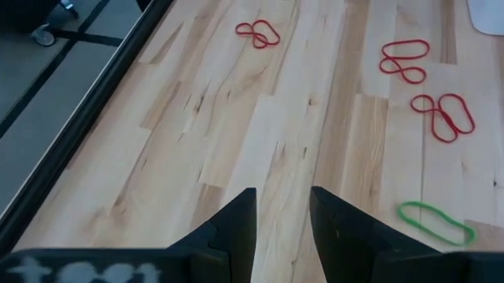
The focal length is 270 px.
(1) What direction, left or right, puts the gripper in line with the black frame rail located at (21, 211)? Reply in plain English.
Solution: My answer: left.
(2) Along the gripper's pointing direction, would the black frame rail located at (21, 211) lie beyond a 9.4cm advance?
Solution: Yep
(3) I'd like to know the vertical offset, gripper frame, from my fingers' line to the black frame rail located at (21, 211). Reply in plain English.
Solution: Roughly 12.3cm down.
